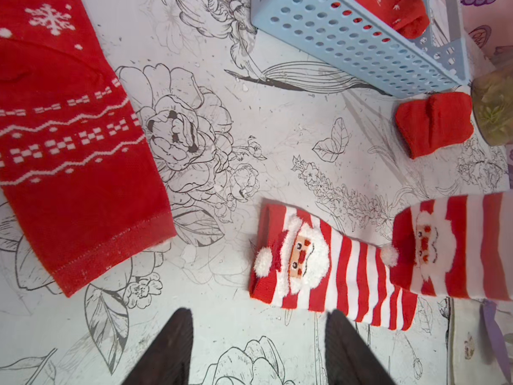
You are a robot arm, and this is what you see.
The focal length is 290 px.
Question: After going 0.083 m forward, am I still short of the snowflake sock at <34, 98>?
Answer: Yes.

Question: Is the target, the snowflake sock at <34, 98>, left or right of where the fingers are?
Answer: Left.

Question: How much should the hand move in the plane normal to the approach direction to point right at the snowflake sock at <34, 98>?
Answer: Left: 0.134 m / up: 0.044 m.

